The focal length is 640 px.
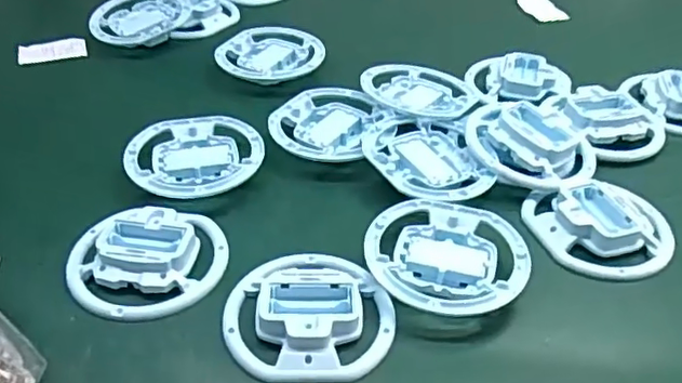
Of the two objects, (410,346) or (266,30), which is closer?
(410,346)

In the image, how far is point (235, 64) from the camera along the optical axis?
0.64 metres

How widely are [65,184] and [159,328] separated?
6.63 inches

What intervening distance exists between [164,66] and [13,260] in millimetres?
300

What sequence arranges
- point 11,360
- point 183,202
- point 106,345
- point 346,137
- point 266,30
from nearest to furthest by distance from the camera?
point 11,360 < point 106,345 < point 183,202 < point 346,137 < point 266,30

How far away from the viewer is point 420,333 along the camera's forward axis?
0.40m

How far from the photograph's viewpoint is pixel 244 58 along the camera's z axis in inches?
25.84

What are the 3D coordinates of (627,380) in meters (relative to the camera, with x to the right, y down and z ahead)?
(0.171, 0.113, 0.385)

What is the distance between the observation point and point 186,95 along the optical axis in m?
0.62

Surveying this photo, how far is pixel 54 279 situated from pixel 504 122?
14.06 inches

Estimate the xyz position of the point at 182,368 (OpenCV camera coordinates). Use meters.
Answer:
(-0.093, 0.104, 0.373)

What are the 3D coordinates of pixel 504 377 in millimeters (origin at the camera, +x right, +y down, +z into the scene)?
(98, 111, 384)

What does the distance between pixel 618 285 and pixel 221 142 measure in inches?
12.75

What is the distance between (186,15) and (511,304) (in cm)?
49.9

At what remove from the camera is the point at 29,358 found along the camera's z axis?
1.187 ft

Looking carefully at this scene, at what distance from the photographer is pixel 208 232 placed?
1.513ft

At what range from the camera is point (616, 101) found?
59.1 cm

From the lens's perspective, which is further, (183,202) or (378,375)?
(183,202)

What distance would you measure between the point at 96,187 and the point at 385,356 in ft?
0.88

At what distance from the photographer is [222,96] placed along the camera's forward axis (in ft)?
2.01

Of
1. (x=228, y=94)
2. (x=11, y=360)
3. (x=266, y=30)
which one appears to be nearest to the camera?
(x=11, y=360)

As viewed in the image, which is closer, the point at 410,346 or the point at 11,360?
the point at 11,360

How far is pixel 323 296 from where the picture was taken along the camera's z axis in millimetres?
398
